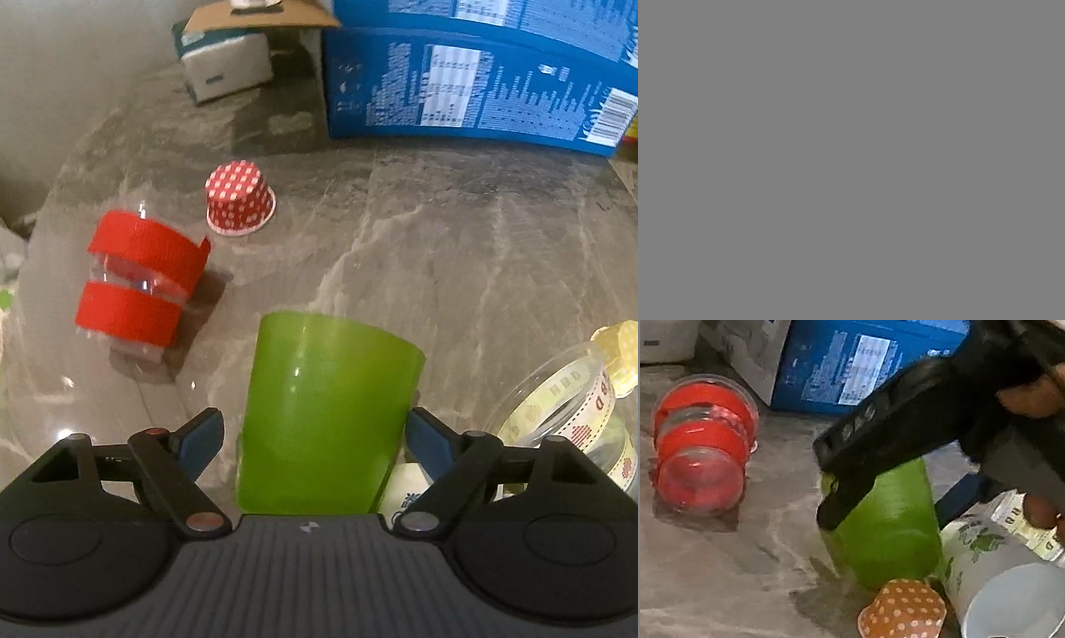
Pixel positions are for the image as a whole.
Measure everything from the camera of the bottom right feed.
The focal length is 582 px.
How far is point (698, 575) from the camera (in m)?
0.324
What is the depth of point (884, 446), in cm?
27.6
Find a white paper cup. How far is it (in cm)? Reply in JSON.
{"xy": [1010, 597], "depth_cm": 29.9}
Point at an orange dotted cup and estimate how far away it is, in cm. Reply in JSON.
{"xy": [903, 621], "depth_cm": 29.7}
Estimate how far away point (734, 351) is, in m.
0.606
